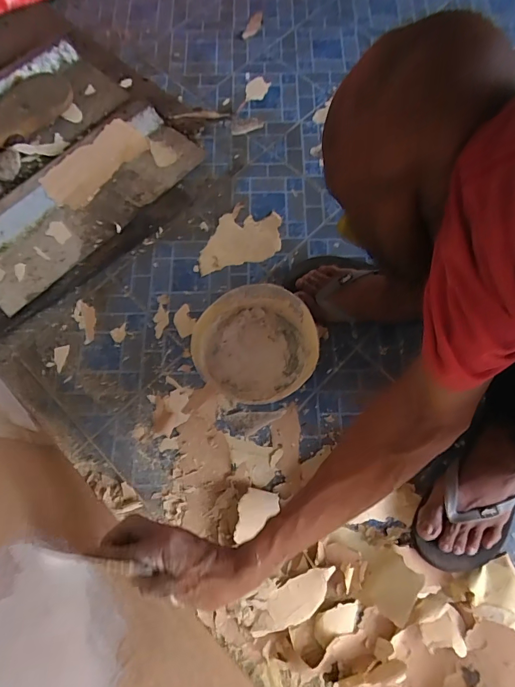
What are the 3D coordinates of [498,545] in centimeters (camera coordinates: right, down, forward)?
(33.4, 27.9, 54.9)

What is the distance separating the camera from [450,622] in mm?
518

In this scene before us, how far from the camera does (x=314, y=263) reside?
2.293 feet

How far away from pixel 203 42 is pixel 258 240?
2.073 ft

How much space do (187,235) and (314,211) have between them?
248mm

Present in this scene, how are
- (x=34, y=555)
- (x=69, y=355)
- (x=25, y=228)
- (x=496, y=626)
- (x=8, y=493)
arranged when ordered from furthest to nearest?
(x=25, y=228) → (x=69, y=355) → (x=496, y=626) → (x=8, y=493) → (x=34, y=555)

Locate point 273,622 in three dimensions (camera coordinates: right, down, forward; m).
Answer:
(0.021, 0.366, 0.521)

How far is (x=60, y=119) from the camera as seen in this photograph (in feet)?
2.638

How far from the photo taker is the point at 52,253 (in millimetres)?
720

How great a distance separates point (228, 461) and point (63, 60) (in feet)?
2.966

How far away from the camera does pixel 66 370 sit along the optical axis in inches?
25.63

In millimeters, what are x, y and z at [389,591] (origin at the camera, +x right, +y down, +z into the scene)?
(172, 323, 518)

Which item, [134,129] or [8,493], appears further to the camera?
[134,129]

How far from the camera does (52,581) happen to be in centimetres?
34.0

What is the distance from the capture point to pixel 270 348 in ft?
2.163

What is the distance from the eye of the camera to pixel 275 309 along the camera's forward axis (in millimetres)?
665

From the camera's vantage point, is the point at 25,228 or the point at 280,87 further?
the point at 280,87

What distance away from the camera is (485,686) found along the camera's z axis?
491 mm

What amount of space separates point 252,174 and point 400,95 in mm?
596

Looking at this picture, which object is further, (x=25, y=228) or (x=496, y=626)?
(x=25, y=228)

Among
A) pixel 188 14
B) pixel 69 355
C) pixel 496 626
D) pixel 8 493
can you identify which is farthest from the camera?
pixel 188 14

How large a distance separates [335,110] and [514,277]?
16.5cm

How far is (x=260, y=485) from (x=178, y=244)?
1.473 ft
